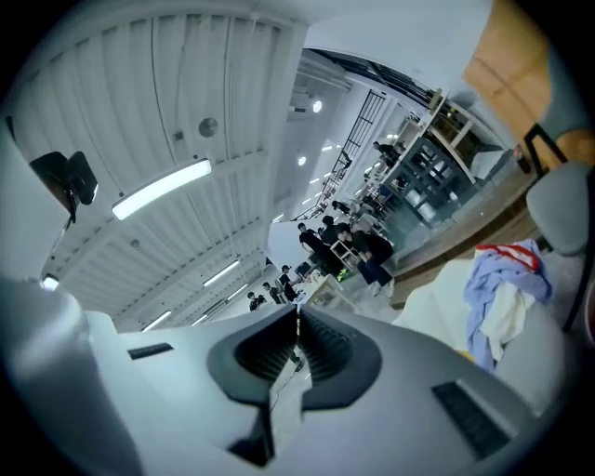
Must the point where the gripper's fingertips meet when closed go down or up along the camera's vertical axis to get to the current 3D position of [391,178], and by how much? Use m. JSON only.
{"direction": "up", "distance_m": 0.783}

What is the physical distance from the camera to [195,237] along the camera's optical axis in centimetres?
228.7

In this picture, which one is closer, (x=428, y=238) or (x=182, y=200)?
(x=428, y=238)

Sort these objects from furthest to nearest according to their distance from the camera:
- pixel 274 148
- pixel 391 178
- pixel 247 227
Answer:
pixel 247 227 → pixel 274 148 → pixel 391 178

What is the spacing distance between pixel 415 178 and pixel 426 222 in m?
0.547

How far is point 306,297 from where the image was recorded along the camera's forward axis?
1.827 meters

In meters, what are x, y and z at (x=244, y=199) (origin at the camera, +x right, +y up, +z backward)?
(-1.046, 0.728, -2.601)

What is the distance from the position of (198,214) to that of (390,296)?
9.663 ft

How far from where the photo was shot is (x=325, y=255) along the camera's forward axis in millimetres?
3017

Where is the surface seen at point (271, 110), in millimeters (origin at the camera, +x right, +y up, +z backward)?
(-342, 1695, -1487)

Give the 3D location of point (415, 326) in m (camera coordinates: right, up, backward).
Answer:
(0.560, -0.431, -0.482)

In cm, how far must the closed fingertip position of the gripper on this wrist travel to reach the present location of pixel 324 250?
299.6

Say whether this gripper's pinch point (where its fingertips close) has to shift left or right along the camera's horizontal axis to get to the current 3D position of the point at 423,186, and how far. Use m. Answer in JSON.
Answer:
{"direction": "right", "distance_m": 1.463}

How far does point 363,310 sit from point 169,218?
3048mm

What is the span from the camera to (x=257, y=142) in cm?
187.6

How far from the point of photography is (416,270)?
3.688ft

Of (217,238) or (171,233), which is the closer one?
(171,233)

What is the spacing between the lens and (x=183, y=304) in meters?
3.265

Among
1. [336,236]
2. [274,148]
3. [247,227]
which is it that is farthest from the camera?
[247,227]

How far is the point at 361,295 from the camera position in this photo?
2111 mm

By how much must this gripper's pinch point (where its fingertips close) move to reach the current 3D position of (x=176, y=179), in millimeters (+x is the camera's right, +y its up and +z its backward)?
(-1217, 626, -991)

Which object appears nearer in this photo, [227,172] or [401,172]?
[401,172]

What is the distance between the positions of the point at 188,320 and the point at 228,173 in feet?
17.060

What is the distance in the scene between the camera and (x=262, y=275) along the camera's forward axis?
4295 millimetres

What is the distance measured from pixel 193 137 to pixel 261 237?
3007 mm

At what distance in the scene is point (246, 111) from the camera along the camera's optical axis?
1368 mm

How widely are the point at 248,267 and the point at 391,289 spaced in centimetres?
385.4
